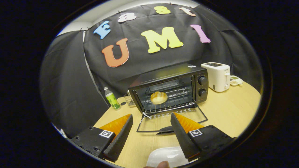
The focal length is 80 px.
Prompt: How far should the jaws open to grab the food located at x=158, y=97? (Unit: centimetres) Use a full sentence.
Response: Edge to edge, the food located at x=158, y=97 spans 7.3 centimetres.

Prompt: What depth would a depth sensor at the camera report for the food located at x=158, y=97? (Unit: centimetres) Use a full sentence.
Response: The camera sees the food located at x=158, y=97 at a depth of 31.4 centimetres.

